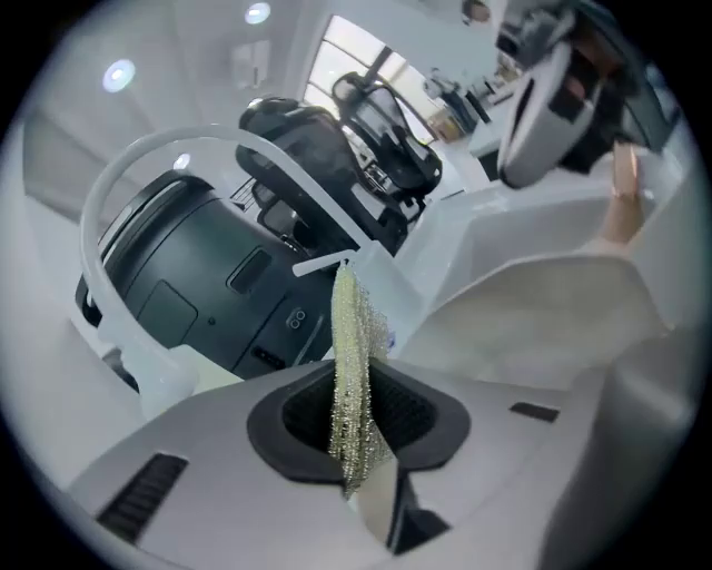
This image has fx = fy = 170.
The 3D distance between the spot at (433,139) and the spot at (491,198) comes to 4.660 metres.
The 3D distance between the spot at (206,347) and the spot at (322,192) comes to 0.388 metres.
The 3D distance between the spot at (310,314) and the spot at (258,176) comes to 0.446 metres.
The spot at (433,139) sits 3.111 metres from the camera.
Of the spot at (322,192) and the spot at (206,347), the one nearer the lens is the spot at (322,192).
In this image, the depth of the spot at (258,176) is roughly 0.424 metres.
The distance between the lens and the spot at (234,366) is 0.303 metres.
The camera depth at the spot at (491,198) is 0.231 metres.
